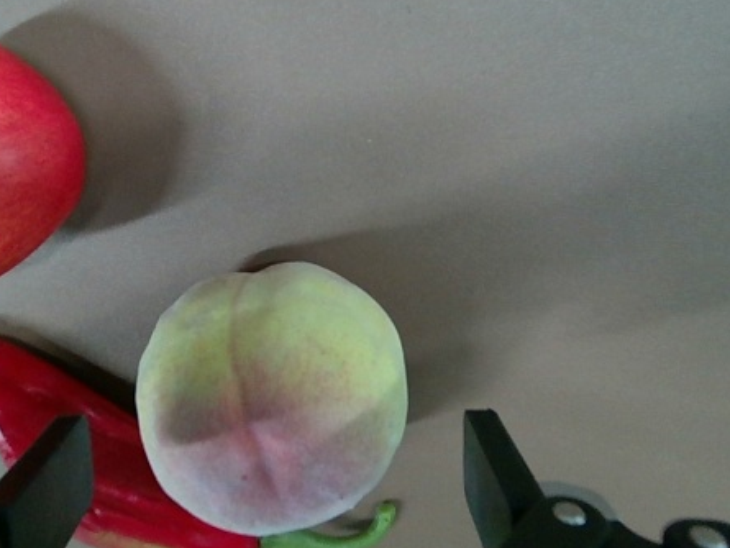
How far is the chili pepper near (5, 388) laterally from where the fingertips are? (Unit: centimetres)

left: 9.9 cm

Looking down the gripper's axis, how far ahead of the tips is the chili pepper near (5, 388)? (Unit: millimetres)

roughly 56 mm

